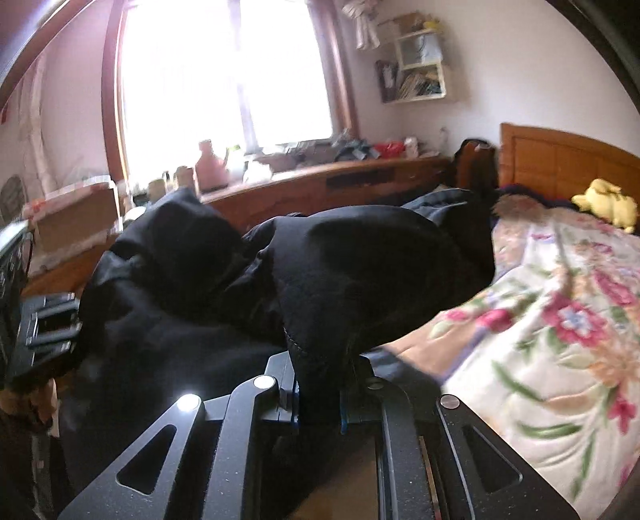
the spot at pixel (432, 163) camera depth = 5ft
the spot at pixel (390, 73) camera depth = 5ft
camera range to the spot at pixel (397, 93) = 5ft
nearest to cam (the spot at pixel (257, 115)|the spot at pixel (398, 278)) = the spot at pixel (398, 278)
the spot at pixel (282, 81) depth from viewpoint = 4ft
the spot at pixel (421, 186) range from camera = 5ft
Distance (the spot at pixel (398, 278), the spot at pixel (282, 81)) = 6ft
